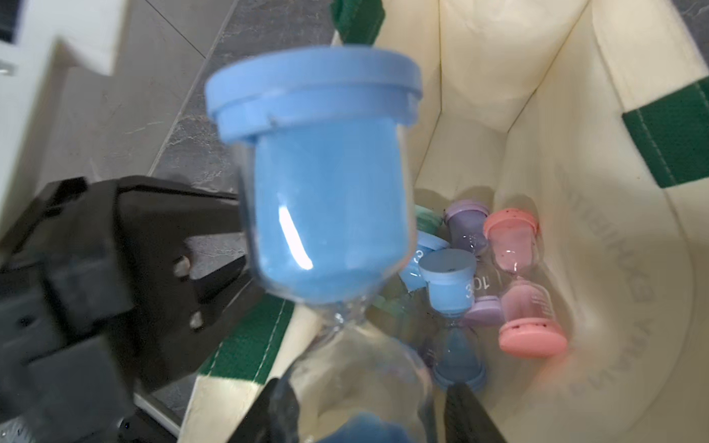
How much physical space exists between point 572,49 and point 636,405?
17.0cm

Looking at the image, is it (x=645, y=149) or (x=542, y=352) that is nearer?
(x=645, y=149)

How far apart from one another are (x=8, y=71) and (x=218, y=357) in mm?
109

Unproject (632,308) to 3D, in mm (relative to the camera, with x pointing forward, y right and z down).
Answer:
(171, 146, 42)

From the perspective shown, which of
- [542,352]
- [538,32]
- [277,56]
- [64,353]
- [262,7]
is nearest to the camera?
[277,56]

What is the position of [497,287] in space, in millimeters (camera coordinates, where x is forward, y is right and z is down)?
(266, 114, 49)

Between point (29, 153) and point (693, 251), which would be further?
point (693, 251)

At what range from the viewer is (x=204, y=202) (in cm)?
13.6

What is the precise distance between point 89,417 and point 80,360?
0.055 ft

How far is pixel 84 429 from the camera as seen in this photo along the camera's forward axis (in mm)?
97

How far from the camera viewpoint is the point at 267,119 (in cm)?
6.8

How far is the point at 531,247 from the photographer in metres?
0.264

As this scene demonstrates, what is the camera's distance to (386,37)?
19.7 centimetres

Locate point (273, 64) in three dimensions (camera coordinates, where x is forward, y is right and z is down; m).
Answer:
(0.065, -0.015, -0.028)

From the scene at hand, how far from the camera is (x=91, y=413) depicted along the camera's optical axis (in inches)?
3.80

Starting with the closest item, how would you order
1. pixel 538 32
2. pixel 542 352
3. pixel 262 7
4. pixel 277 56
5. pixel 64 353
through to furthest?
pixel 277 56
pixel 64 353
pixel 538 32
pixel 542 352
pixel 262 7

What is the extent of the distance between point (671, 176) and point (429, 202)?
22.2cm

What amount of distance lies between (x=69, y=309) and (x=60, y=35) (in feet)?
0.214

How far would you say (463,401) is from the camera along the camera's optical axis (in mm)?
87

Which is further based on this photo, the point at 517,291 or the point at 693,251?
the point at 517,291

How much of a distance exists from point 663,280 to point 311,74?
0.192 meters

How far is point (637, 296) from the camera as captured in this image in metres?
0.169

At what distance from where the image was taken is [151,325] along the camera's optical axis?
0.392ft
